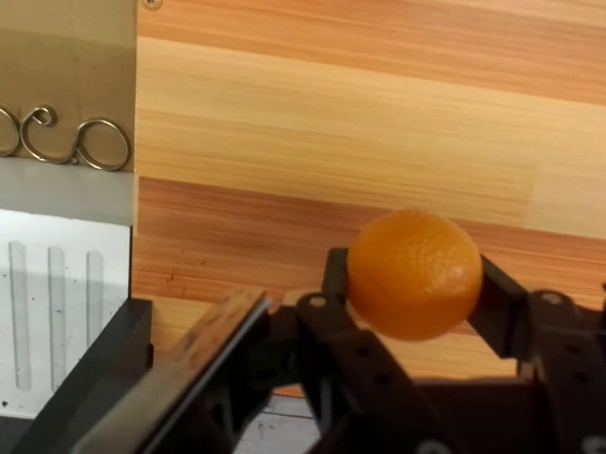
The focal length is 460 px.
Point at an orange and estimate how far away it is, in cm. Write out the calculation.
Location: (414, 274)
Edges: (348, 275), (482, 275)
Span in pixels = 482 - 348 = 134 px
Physical span: about 4.1 cm
Distance = focal length * physical span / span in pixels = 460 * 4.1 / 134 = 14.1 cm
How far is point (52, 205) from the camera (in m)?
0.236
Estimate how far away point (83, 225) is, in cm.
22.1
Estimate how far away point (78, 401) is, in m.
0.173
